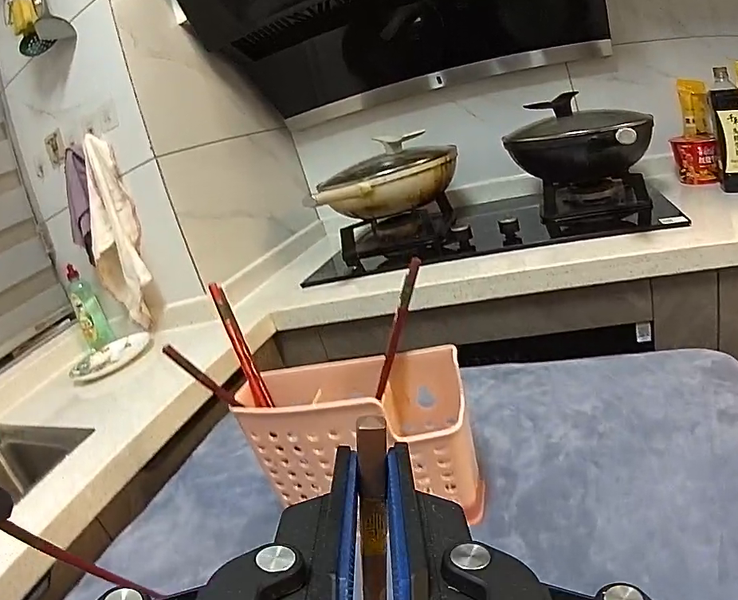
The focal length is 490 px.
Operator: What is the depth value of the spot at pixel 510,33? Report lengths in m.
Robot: 1.009 metres.
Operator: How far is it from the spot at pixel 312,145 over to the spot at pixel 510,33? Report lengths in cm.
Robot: 64.6 centimetres.
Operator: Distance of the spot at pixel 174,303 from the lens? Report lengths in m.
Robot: 1.008 metres.
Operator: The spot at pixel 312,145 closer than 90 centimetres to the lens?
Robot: No.
